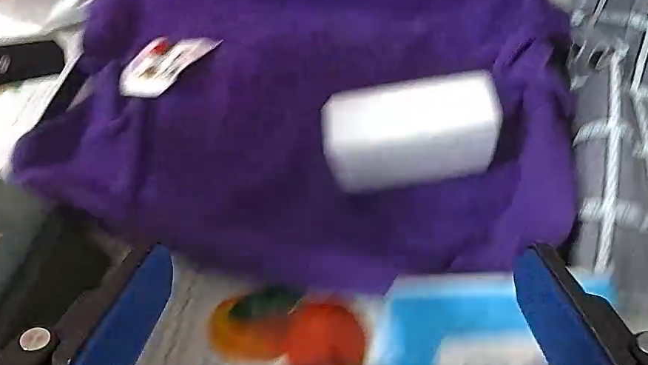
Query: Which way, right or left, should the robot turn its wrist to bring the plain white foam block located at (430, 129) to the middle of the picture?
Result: right
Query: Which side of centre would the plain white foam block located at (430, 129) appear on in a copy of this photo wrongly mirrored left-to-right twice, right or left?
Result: right
